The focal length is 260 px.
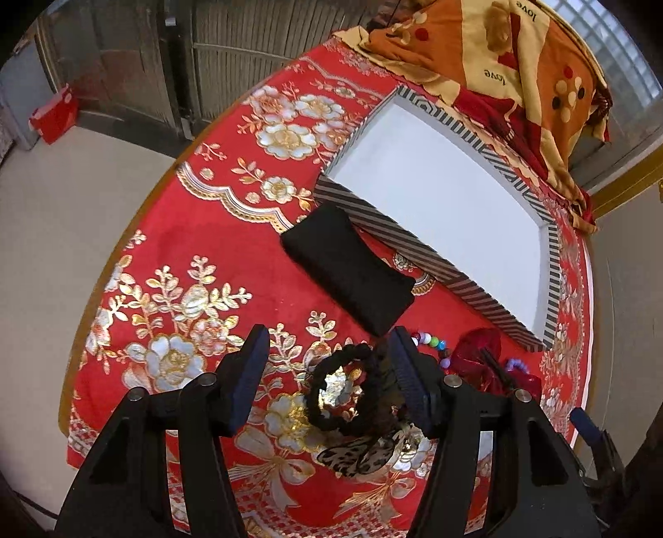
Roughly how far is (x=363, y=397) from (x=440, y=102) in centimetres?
46.3

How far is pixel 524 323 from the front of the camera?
0.822 feet

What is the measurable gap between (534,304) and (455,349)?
0.170 metres

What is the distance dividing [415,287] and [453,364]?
8.3cm

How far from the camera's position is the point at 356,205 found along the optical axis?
0.199 metres

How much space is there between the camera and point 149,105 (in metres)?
0.862

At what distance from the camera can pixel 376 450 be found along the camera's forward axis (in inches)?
5.27

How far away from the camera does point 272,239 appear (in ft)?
0.672

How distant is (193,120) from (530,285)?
4.758 feet

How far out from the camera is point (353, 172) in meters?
0.242

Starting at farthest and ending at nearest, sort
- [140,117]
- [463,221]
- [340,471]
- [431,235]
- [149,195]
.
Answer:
[140,117] > [463,221] > [431,235] > [149,195] > [340,471]

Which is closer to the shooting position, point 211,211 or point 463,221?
point 211,211

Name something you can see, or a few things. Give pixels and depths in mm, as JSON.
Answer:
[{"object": "tray", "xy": [385, 231], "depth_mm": 208}, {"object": "black scrunchie", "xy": [341, 389], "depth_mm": 184}]

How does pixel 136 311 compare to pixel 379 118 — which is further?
pixel 379 118

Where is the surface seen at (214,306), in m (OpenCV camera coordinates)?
(-0.086, 0.027, 0.179)

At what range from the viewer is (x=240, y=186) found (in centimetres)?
21.1

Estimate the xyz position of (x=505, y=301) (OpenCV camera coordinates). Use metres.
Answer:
(0.210, 0.037, 0.249)

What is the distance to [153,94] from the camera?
0.774 m
